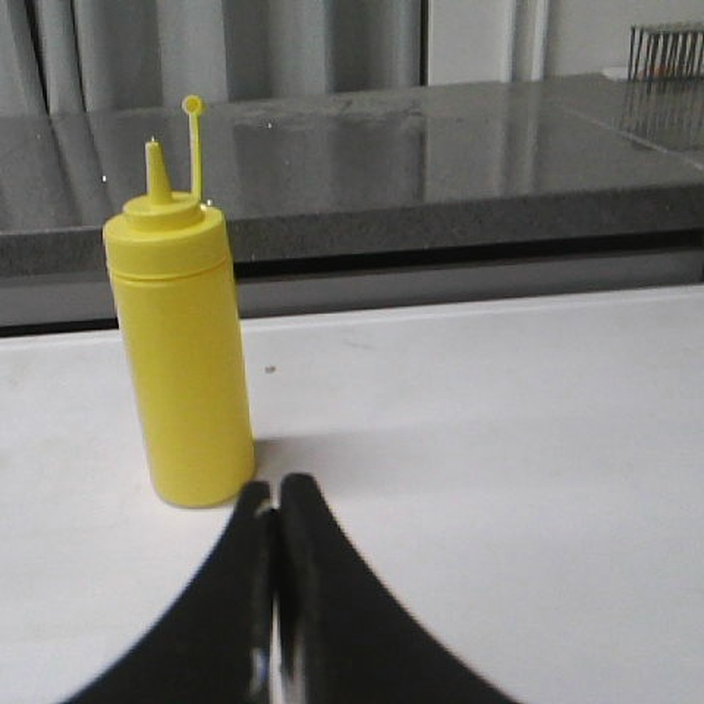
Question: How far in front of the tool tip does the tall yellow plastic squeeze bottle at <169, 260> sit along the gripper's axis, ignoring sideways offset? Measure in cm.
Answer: 22.2cm

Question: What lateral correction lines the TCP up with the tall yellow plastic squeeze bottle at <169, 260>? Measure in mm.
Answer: Left: 51mm

